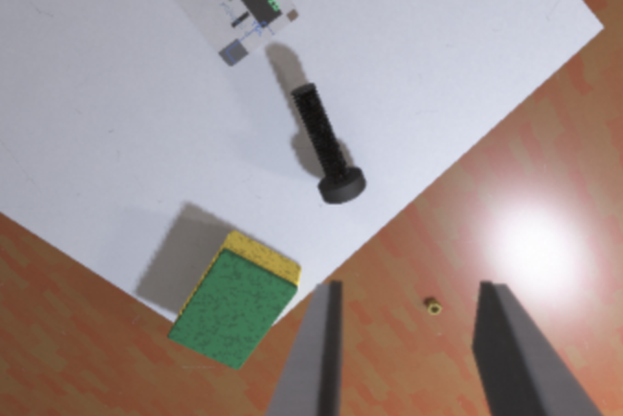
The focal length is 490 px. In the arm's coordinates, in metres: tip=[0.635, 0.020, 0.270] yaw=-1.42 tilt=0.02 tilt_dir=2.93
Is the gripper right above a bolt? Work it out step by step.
Bolt: at (328, 150)
Going straight down, the gripper lands at: (378, 69)
Offset right in the picture ≈ -0.030 m
Offset up in the picture ≈ -0.044 m
Picture right, in the arm's axes = (cos(yaw), sin(yaw)) = (cos(-1.42), sin(-1.42)) = (0.150, -0.989)
Picture up, in the arm's axes = (-sin(yaw), cos(yaw)) = (0.989, 0.150)
Move = offset right × picture right + offset up × picture up = -0.030 × (0.150, -0.989) + (-0.044) × (0.989, 0.150) = (-0.048, 0.023) m
New position = tip + move = (0.635, 0.020) + (-0.048, 0.023) = (0.587, 0.043) m
Length of the move = √((-0.048)² + 0.023²) = 0.053 m
Lined up (within 0.02 m)? 0.053 ≥ 0.02, so no
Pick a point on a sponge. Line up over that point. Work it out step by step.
Sponge: at (236, 300)
Going straight down, the gripper lands at: (378, 69)
Offset right in the picture ≈ -0.095 m
Offset up in the picture ≈ -0.151 m
Picture right, in the arm's axes = (cos(yaw), sin(yaw)) = (cos(-1.42), sin(-1.42)) = (0.150, -0.989)
Picture up, in the arm's axes = (-sin(yaw), cos(yaw)) = (0.989, 0.150)
Move = offset right × picture right + offset up × picture up = -0.095 × (0.150, -0.989) + (-0.151) × (0.989, 0.150) = (-0.164, 0.071) m
New position = tip + move = (0.635, 0.020) + (-0.164, 0.071) = (0.471, 0.091) m
Length of the move = √((-0.164)² + 0.071²) = 0.179 m
Lined up already (within 0.02 m)? 0.179 ≥ 0.02, so no
